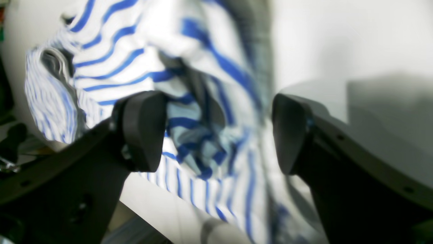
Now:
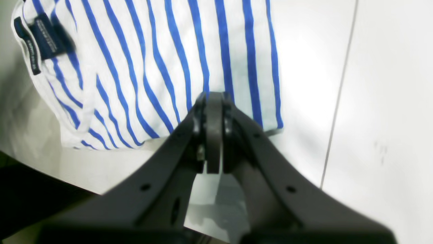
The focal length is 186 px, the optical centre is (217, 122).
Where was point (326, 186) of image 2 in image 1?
[176, 198]
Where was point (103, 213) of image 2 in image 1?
on the gripper
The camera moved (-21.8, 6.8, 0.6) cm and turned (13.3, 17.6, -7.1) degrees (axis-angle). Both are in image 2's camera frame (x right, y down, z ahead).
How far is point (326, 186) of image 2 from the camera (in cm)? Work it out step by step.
Same point in image 1: (176, 198)
Lens distortion: small
Corrected for the turn = (176, 198) rotated by (-13.3, -17.6, 7.1) degrees = (82, 260)
Shift in x = 82 - 326 = -244 px
Pixels from centre = 82 - 217 = -135 px
Depth = (focal length · move right - pixels from centre · move ahead) / shift = (186 · (-21.8) - (-135) · 0.6) / (-244) = (-4054.8 - (-81)) / (-244) = -3973.8 / (-244) = 16.3 cm
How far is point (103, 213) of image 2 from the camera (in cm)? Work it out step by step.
Same point in image 1: it moves with the camera, so can't triangulate
Depth ≈ 4.8 cm
